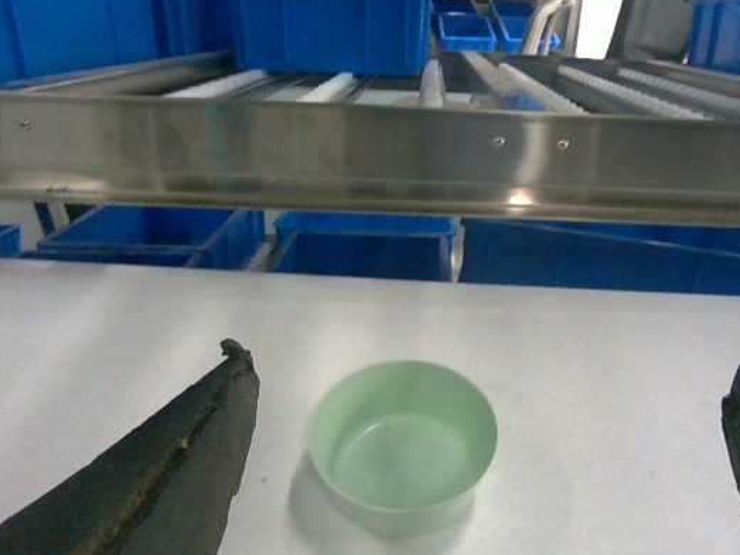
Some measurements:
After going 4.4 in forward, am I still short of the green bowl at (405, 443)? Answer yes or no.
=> Yes.
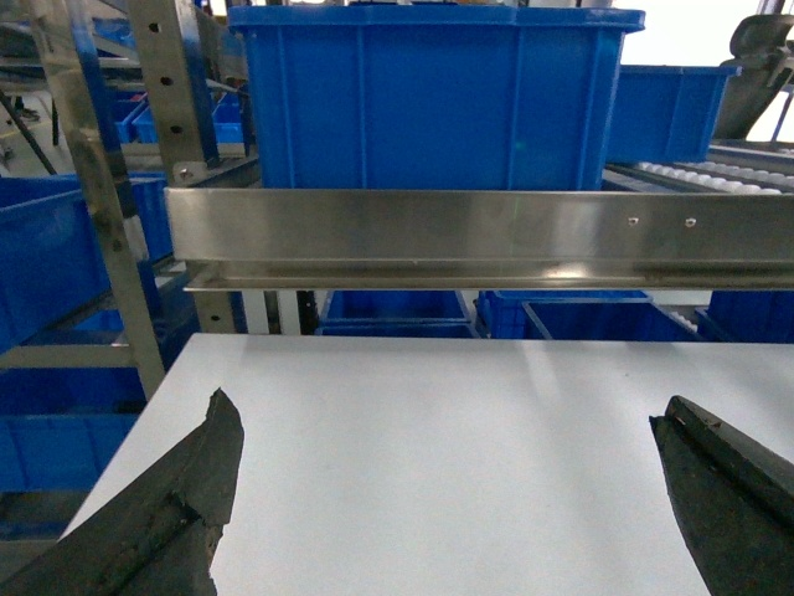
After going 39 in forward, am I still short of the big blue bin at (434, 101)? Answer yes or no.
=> No.
